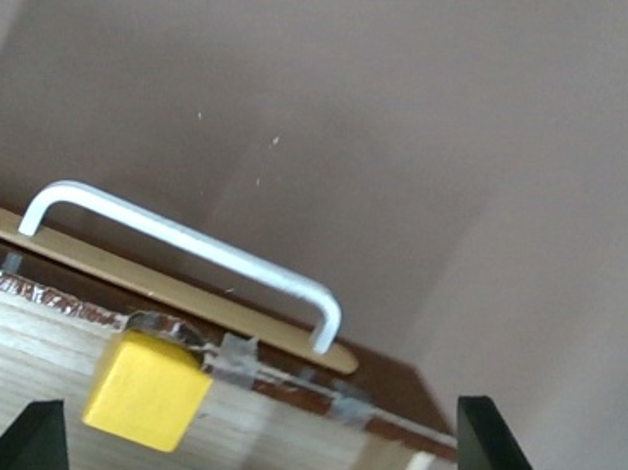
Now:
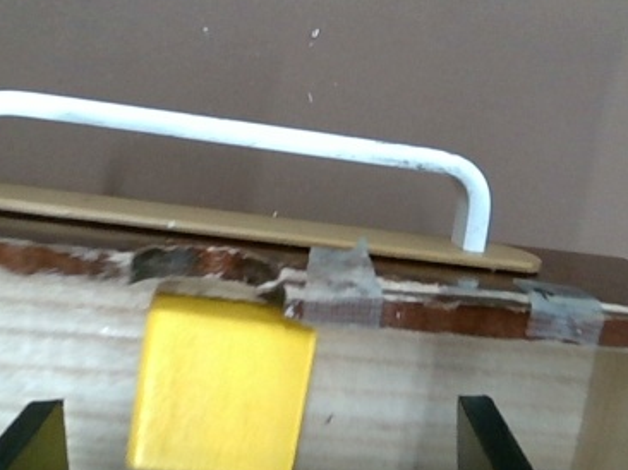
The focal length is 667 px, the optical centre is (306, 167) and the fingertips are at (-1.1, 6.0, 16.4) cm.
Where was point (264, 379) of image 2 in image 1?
[175, 395]
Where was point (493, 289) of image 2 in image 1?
[318, 383]
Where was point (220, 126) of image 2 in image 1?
[195, 237]
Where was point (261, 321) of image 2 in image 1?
[184, 362]
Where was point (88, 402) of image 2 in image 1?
[55, 366]
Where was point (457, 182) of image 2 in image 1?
[320, 312]
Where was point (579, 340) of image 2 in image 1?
[353, 425]
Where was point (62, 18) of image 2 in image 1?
[99, 76]
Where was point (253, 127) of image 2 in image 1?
[214, 244]
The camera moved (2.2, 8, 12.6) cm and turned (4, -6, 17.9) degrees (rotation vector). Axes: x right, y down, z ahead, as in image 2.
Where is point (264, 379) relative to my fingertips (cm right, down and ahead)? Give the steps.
In image 1: (175, 395)
Lens distortion: small
With the camera's turn undone = (175, 395) rotated by (-4, 6, -17.9) degrees = (327, 465)
Parallax in y = 465 - 379 = 86 px
Pixels from centre = 465 - 167 = 298 px
Depth = (focal length * move down - pixels from centre * move ahead) / parallax = (667 * 8 - 298 * 12.6) / 86 = (5336 - 3754.8) / 86 = 1581.2 / 86 = 18.4 cm
Right of the camera = (x - centre x) * depth / focal length = (264 - 306) * 18.4 / 667 = -1.2 cm
Down from the camera = (y - centre y) * depth / focal length = (379 - 167) * 18.4 / 667 = 5.8 cm
From the fingertips = (right, down, depth) - fingertips = (-1.2, 5.8, 18.4) - (-1.1, 6.0, 16.4) = (-0.1, -0.2, 2.0) cm
Between the fingers? no
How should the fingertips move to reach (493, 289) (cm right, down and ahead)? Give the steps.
In image 1: (318, 383)
Lens distortion: small
With the camera's turn undone = (318, 383) rotated by (-4, 6, -17.9) degrees = (464, 412)
Parallax in y = 412 - 289 = 123 px
Pixels from centre = 412 - 167 = 245 px
Depth = (focal length * move down - pixels from centre * move ahead) / parallax = (667 * 8 - 245 * 12.6) / 123 = (5336 - 3087) / 123 = 2249 / 123 = 18.3 cm
Right of the camera = (x - centre x) * depth / focal length = (493 - 306) * 18.3 / 667 = 5.1 cm
Down from the camera = (y - centre y) * depth / focal length = (289 - 167) * 18.3 / 667 = 3.3 cm
From the fingertips = (right, down, depth) - fingertips = (5.1, 3.3, 18.3) - (-1.1, 6.0, 16.4) = (6.2, -2.7, 1.9) cm
Between the fingers? no
